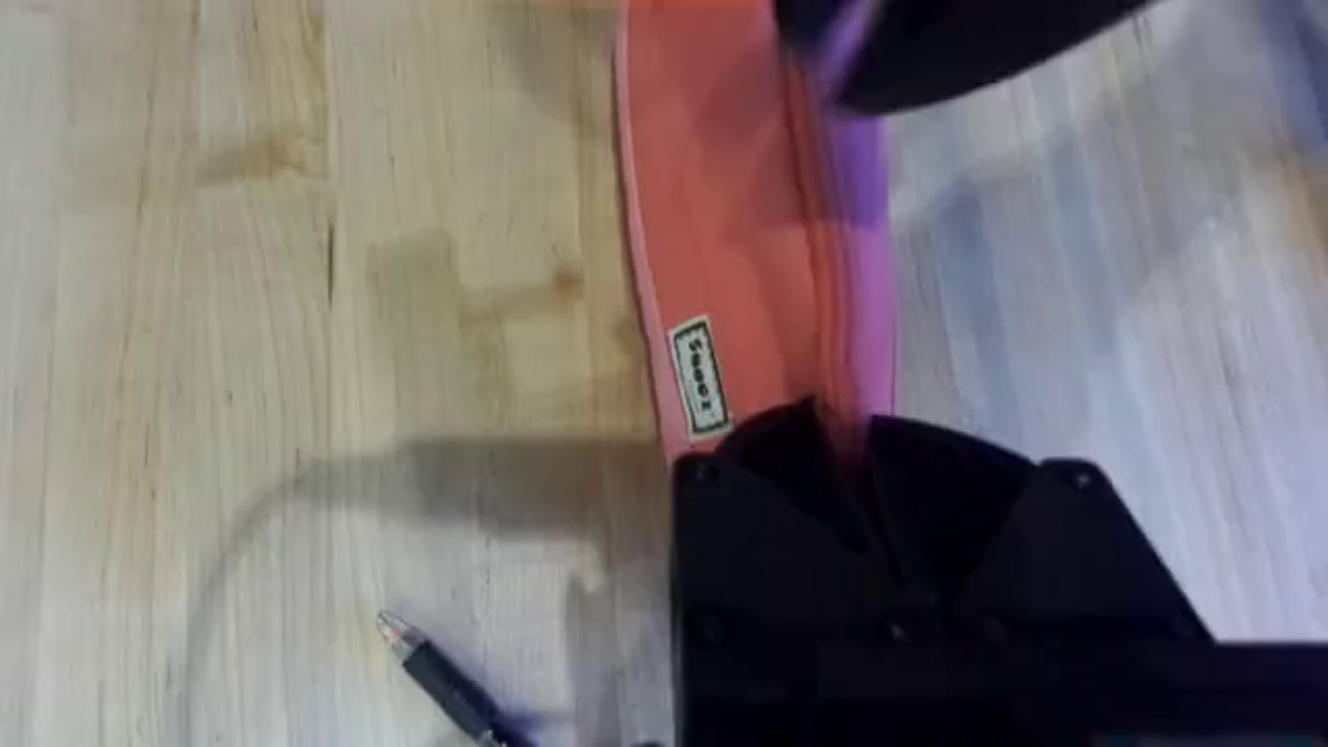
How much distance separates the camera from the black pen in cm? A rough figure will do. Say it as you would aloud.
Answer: twenty-four centimetres
